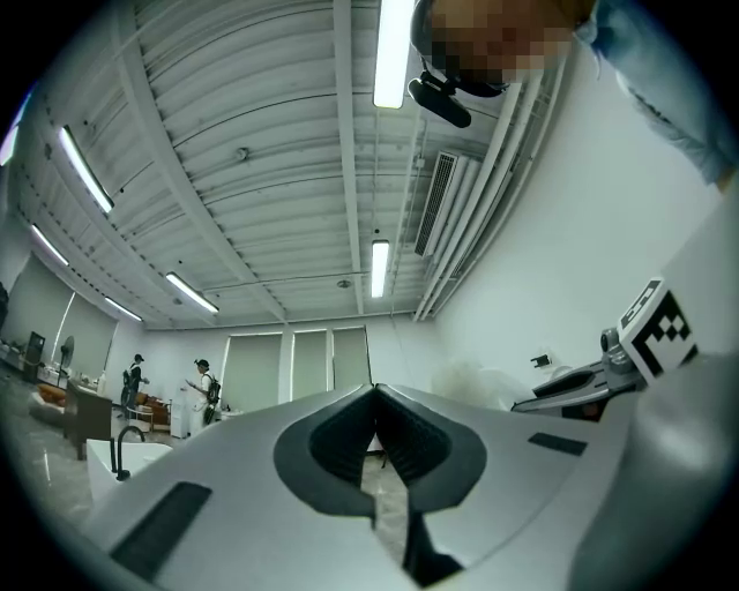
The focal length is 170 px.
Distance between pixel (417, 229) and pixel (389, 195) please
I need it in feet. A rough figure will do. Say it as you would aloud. two feet
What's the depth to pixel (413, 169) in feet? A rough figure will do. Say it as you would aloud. five feet
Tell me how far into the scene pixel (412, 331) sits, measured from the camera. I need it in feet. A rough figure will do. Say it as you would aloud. twelve feet
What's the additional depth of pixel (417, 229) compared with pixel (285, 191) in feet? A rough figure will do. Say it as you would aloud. two feet
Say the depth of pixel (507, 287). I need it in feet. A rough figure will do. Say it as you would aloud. six feet
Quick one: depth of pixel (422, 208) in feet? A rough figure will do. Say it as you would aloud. six feet
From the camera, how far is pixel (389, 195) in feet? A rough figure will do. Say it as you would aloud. six feet
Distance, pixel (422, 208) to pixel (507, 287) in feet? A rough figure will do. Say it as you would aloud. five feet
